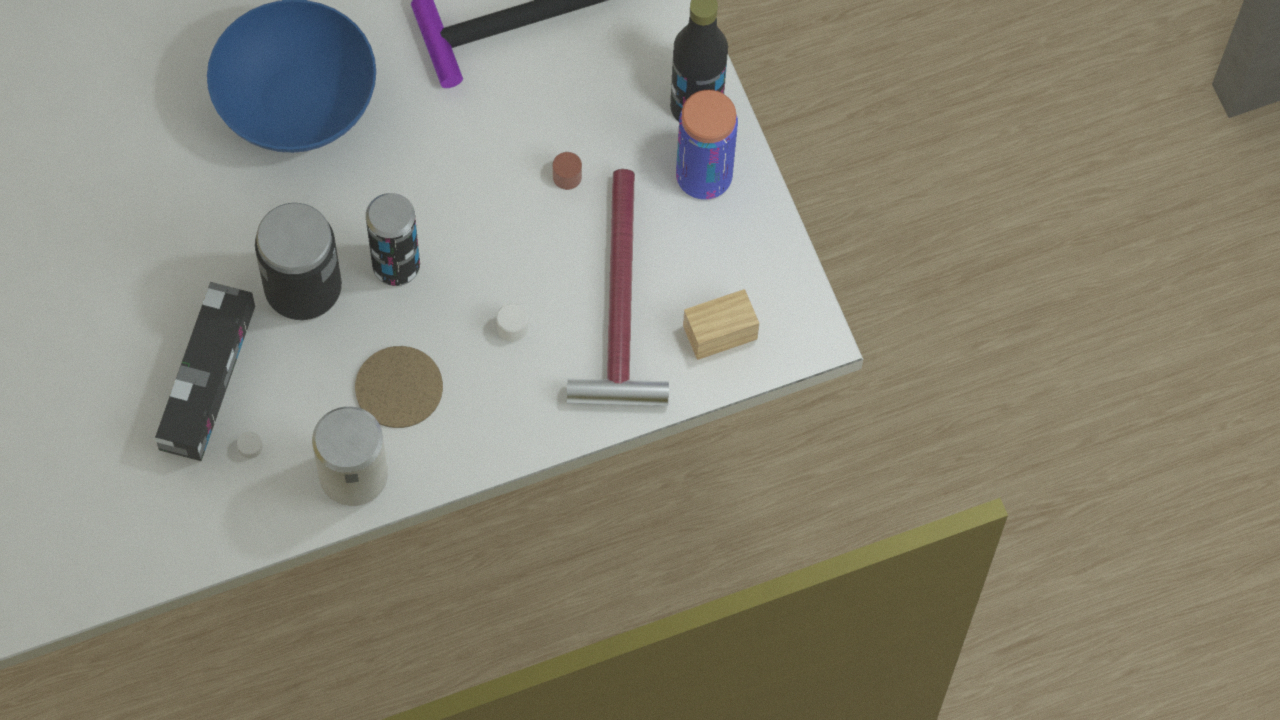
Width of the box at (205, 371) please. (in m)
0.06 m

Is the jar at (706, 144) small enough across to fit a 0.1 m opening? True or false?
True

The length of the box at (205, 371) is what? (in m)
0.20 m

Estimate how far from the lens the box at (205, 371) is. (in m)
3.53 m

